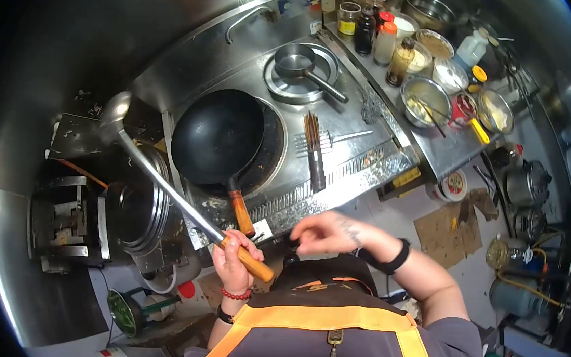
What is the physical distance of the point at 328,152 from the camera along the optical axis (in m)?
0.75

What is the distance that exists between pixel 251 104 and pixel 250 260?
0.53 metres

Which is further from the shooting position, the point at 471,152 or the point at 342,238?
the point at 471,152

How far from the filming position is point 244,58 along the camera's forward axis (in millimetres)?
883

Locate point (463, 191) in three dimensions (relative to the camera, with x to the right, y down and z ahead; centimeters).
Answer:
(122.2, 8.1, 105.9)

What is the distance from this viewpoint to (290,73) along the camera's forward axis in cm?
75.6

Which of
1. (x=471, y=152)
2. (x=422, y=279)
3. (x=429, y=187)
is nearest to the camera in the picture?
(x=422, y=279)

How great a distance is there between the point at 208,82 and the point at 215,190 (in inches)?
19.94

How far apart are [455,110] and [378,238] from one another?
57.4cm

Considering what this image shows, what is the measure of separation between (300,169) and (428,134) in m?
0.48

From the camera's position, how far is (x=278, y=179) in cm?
75.1

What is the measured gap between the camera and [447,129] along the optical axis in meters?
0.59

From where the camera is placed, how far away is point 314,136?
2.315ft

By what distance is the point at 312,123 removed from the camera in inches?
28.26

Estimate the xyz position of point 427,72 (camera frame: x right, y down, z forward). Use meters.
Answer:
(0.583, -0.449, 0.648)

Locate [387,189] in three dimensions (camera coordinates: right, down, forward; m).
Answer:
(0.637, 0.067, 1.209)

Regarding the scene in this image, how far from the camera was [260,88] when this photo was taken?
873 mm

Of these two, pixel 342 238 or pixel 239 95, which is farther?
pixel 239 95

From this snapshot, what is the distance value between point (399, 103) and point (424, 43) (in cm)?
35.4

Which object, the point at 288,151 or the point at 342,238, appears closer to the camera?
the point at 342,238

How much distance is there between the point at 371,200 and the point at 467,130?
91.1cm

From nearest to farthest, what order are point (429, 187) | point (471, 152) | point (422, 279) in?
point (422, 279)
point (471, 152)
point (429, 187)

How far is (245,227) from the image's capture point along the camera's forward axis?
51.1 centimetres
